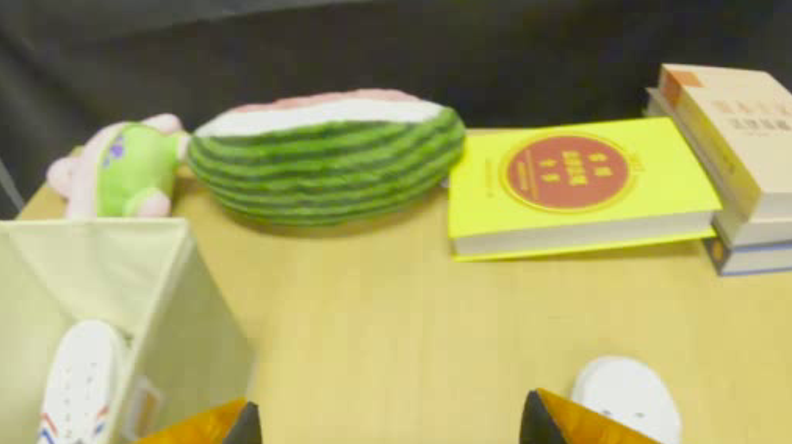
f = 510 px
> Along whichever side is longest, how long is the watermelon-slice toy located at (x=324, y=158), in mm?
I'd say 281 mm.
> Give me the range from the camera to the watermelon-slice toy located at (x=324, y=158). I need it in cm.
Estimated at 45.9 cm.
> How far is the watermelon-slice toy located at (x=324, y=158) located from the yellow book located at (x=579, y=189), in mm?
approx 252 mm
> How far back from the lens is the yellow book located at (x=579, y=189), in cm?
Its depth is about 47.8 cm.
